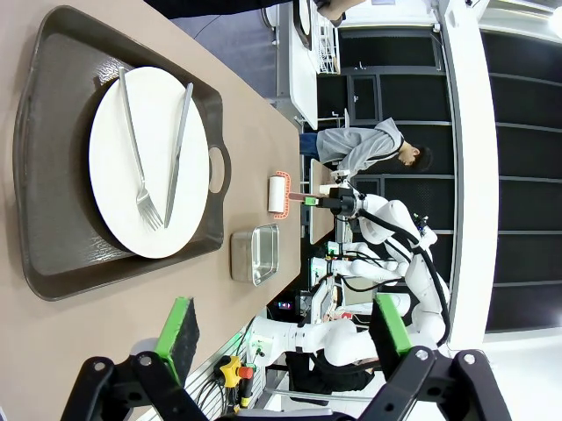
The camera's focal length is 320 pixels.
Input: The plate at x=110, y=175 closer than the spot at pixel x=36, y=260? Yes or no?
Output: no
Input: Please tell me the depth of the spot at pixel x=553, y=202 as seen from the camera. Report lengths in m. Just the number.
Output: 3.485
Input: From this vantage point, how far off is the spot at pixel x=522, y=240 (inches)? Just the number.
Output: 146.1
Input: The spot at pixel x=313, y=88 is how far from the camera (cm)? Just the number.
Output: 163.9
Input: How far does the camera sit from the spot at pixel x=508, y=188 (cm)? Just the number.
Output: 376.6
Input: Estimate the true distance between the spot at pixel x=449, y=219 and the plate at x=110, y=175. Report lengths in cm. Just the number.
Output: 482.7
